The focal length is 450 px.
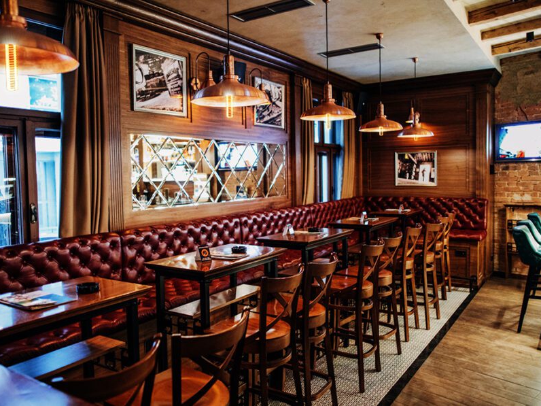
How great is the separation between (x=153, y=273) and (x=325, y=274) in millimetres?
1964

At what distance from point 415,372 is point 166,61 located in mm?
3747

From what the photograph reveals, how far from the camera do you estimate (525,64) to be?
7.17 metres

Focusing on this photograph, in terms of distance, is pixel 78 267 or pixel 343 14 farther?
pixel 343 14

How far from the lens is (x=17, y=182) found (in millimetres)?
3459

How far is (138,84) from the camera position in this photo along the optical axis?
4358 mm

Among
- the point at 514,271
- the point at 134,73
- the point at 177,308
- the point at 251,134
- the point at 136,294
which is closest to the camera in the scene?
the point at 136,294

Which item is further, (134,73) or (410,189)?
(410,189)

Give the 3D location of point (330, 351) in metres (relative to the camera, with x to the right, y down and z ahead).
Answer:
(0.41, 1.02, 3.11)

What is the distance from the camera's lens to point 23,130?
3469 millimetres

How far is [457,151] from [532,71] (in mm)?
1578

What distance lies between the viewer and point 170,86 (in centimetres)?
470

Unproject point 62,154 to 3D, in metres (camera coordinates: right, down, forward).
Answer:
(-1.70, -0.40, 3.63)

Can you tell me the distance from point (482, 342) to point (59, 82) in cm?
449

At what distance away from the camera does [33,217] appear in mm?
3514

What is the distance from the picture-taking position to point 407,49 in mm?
6014

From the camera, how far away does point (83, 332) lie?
2799 millimetres

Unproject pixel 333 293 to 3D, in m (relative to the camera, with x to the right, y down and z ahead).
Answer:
(0.49, 0.71, 3.58)

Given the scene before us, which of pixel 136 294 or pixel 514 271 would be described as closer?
pixel 136 294

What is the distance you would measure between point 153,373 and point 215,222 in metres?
3.46

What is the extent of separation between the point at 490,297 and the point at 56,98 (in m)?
5.67

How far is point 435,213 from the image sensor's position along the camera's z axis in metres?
7.62

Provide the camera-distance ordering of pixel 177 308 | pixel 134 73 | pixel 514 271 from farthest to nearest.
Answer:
1. pixel 514 271
2. pixel 134 73
3. pixel 177 308
